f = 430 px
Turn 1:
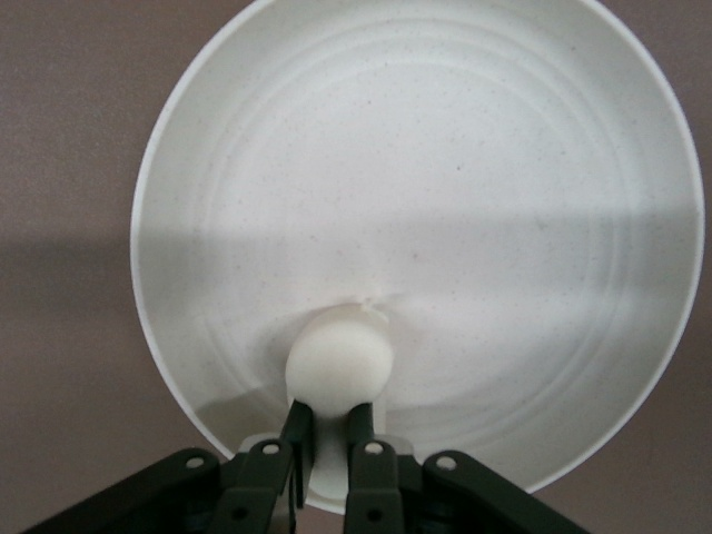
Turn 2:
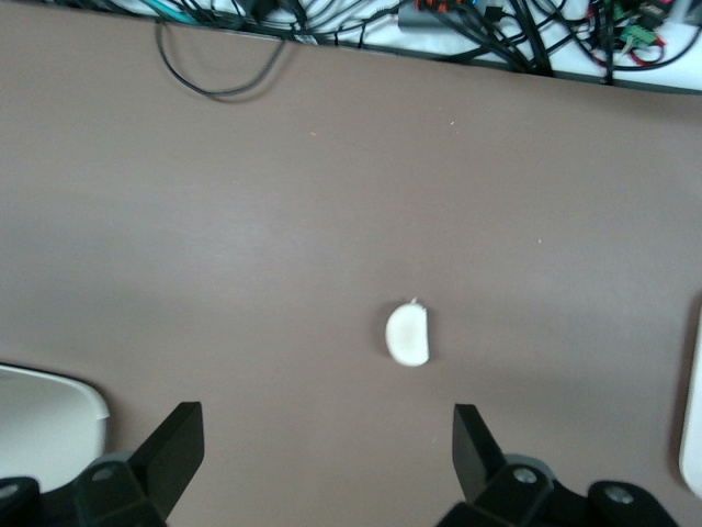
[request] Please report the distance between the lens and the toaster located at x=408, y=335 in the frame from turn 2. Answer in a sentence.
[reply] The toaster located at x=408, y=335 in the frame from turn 2 has a depth from the camera of 45 cm.
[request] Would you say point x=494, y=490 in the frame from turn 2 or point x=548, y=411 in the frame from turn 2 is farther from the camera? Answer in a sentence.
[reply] Of point x=494, y=490 in the frame from turn 2 and point x=548, y=411 in the frame from turn 2, the one farther from the camera is point x=548, y=411 in the frame from turn 2.
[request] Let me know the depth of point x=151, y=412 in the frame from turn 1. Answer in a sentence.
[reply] The depth of point x=151, y=412 in the frame from turn 1 is 17 cm.
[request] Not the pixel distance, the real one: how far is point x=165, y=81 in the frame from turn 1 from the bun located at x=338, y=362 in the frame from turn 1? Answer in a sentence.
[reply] The straight-line distance between point x=165, y=81 in the frame from turn 1 and the bun located at x=338, y=362 in the frame from turn 1 is 11 cm.
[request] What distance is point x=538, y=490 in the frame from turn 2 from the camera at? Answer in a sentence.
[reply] Looking through the camera, point x=538, y=490 in the frame from turn 2 is about 10 cm away.
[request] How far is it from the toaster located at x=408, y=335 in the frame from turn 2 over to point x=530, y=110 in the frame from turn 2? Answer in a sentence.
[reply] The distance of the toaster located at x=408, y=335 in the frame from turn 2 from point x=530, y=110 in the frame from turn 2 is about 28 cm.
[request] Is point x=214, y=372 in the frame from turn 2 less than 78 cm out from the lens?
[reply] Yes.
